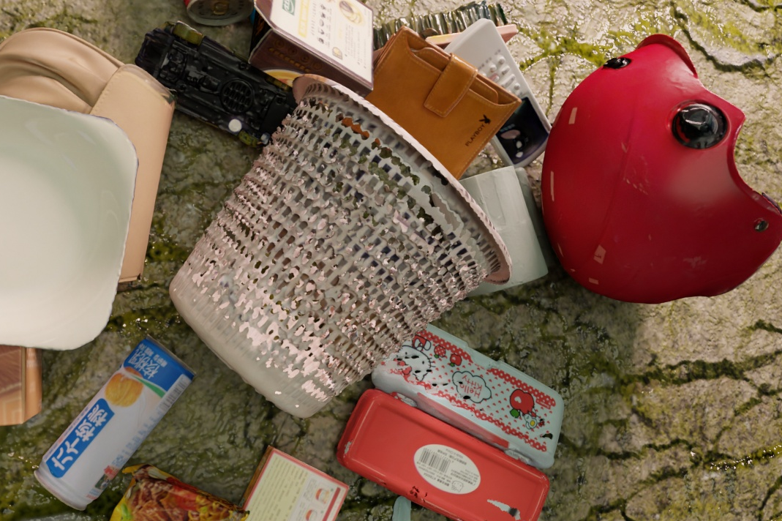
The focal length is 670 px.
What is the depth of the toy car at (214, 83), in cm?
59.0
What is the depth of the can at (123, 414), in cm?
53.3
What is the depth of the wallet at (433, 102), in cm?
61.2
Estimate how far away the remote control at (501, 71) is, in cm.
64.2
